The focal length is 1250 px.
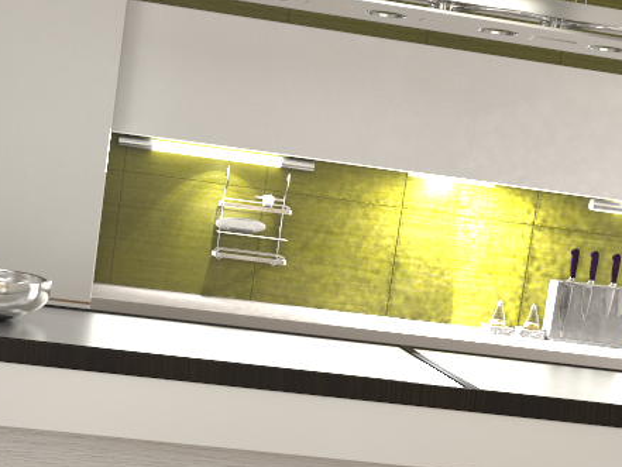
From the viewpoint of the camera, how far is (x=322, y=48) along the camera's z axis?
14.0 ft

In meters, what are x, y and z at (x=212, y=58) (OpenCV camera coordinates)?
(-0.33, -0.58, 4.20)

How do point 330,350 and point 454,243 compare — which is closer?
point 330,350

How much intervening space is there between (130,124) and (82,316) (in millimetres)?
1105

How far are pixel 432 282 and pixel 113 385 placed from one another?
2211 mm

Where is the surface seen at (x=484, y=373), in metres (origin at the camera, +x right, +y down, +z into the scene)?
(0.44, 0.36, 3.22)

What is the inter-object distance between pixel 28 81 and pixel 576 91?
74.0 inches

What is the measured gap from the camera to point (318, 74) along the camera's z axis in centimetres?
428

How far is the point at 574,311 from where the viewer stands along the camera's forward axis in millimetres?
4706

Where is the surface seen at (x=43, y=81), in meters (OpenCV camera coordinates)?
(-0.85, -0.48, 3.98)

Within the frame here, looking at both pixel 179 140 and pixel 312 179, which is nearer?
pixel 179 140

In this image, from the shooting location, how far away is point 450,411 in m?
2.89

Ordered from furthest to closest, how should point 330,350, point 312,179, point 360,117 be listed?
point 312,179
point 360,117
point 330,350

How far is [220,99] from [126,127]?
1.08 feet

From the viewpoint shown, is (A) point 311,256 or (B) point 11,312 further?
(A) point 311,256

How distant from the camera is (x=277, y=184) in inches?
182

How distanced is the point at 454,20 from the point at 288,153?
1.28m

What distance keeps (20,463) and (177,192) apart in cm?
179

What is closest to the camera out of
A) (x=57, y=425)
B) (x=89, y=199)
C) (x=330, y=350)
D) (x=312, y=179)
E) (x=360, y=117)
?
(x=57, y=425)

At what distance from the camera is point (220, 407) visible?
2784 millimetres

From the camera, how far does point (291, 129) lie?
4.27 meters

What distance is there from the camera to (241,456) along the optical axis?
3009 millimetres

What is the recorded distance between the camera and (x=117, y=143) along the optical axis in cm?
449
